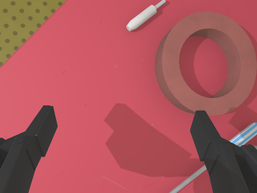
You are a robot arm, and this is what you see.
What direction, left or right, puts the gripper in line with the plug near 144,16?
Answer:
Right
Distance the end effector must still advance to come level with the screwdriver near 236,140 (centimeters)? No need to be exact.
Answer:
4 centimeters
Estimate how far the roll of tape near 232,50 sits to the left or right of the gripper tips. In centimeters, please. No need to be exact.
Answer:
12 centimeters right
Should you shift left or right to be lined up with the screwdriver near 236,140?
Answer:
Right
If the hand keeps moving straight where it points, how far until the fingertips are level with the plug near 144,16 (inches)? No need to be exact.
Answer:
4 inches
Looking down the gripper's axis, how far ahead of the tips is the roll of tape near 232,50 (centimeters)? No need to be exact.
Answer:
10 centimeters
